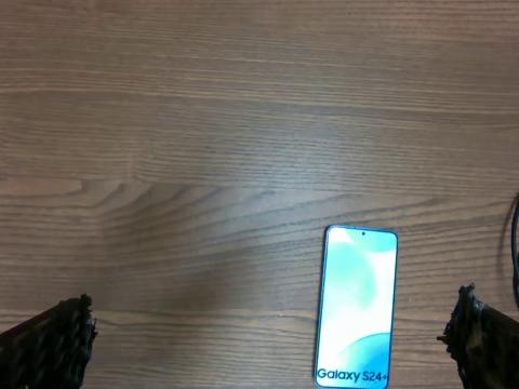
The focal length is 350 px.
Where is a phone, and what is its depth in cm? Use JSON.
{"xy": [359, 269], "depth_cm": 35.0}
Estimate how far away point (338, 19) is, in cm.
37.9
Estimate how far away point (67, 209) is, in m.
0.33
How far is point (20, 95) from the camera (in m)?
0.34
